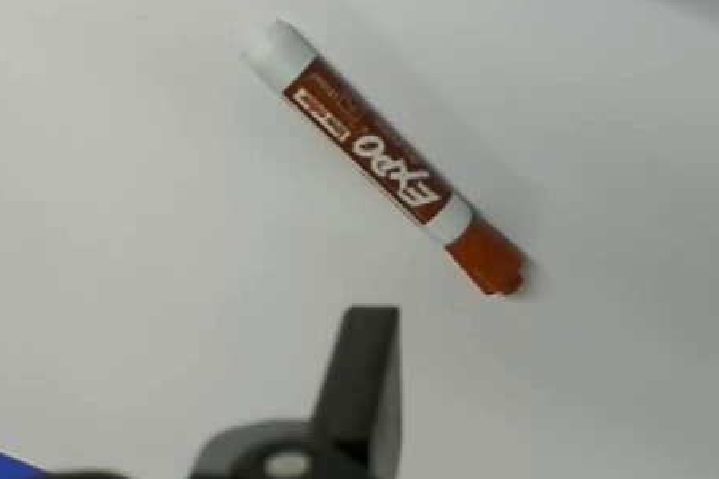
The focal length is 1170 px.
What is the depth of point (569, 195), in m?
0.400
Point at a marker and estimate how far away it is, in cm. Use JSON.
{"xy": [278, 51], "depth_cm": 37.1}
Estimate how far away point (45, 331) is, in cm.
43.5
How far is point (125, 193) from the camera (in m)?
0.410
